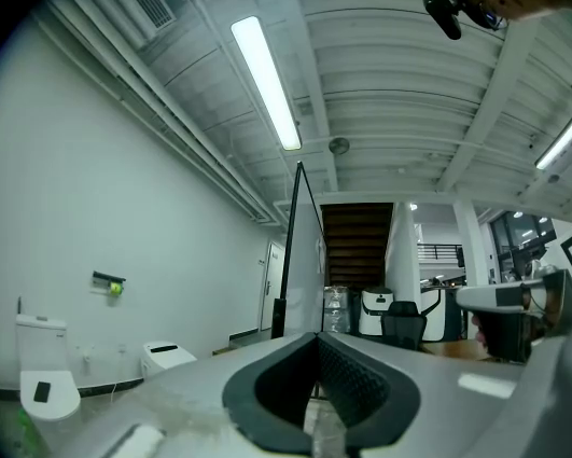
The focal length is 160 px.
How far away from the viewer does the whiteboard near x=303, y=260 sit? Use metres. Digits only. 0.71
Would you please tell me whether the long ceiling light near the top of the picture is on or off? It is on.
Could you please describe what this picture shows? A wide-angle view past a dark gripper shows a white-walled indoor space with toilets on the left, a tall black-edged panel in the middle, and an office chair and other equipment further back.
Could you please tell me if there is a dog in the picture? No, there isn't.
